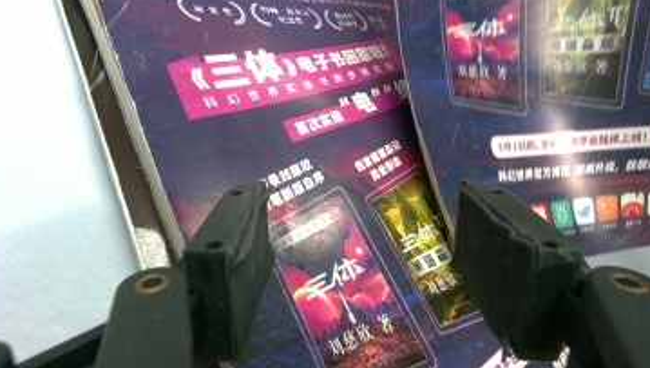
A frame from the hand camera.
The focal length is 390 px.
**Estimate the true distance between the lifted magazine at (x=571, y=82) and point (x=212, y=165). Answer in a sentence.**
They're about 155 millimetres apart.

**Estimate the true distance between point (x=524, y=205) and point (x=513, y=309). Answer in a sentence.**
They're about 23 millimetres apart.

**Estimate the true distance between point (x=587, y=129) and point (x=308, y=280). Answer in a sentence.**
They're about 139 millimetres apart.

**Estimate the true distance between point (x=520, y=13) and point (x=573, y=102). Answer in a sentence.**
They're about 46 millimetres apart.

**distance from camera to the lifted magazine at (x=571, y=82)? Tell me briefly.**
169 millimetres.

**Quick one: depth of point (x=520, y=13)? Tell me briefly.**
Maybe 171 millimetres.

**Depth of point (x=573, y=102) from the viewer? Answer in a sentence.**
It's roughly 169 millimetres from the lens.

